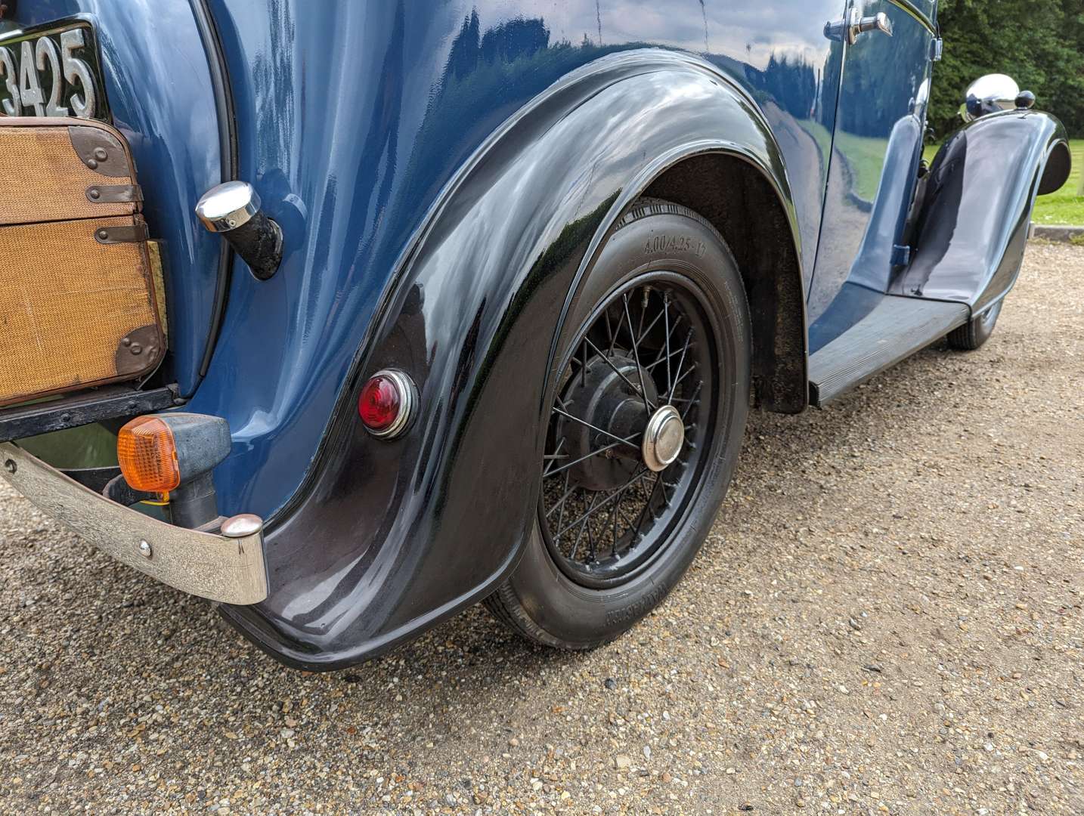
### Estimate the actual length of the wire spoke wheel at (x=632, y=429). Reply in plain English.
0.63 m end to end.

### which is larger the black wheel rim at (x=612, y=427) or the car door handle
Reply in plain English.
The black wheel rim, at its longest.

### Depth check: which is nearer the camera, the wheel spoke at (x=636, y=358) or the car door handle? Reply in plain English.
The wheel spoke, by the look of it.

